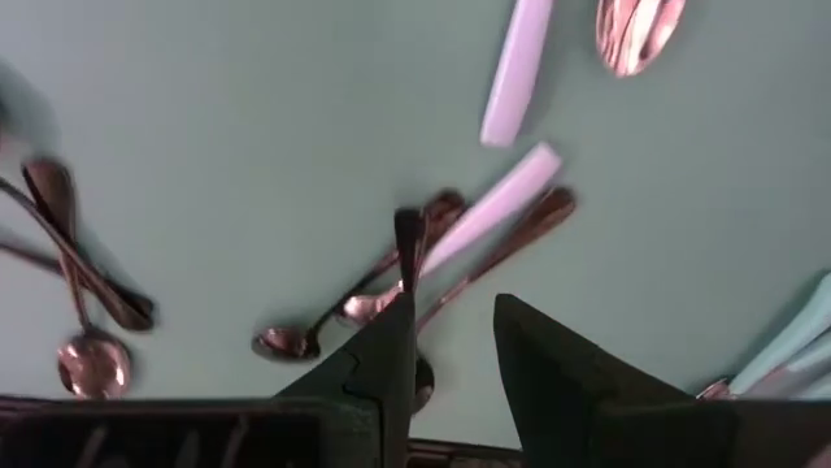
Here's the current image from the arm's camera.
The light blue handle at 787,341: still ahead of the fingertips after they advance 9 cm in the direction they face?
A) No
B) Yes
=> B) Yes
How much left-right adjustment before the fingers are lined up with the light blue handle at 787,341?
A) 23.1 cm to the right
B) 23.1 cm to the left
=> A) 23.1 cm to the right
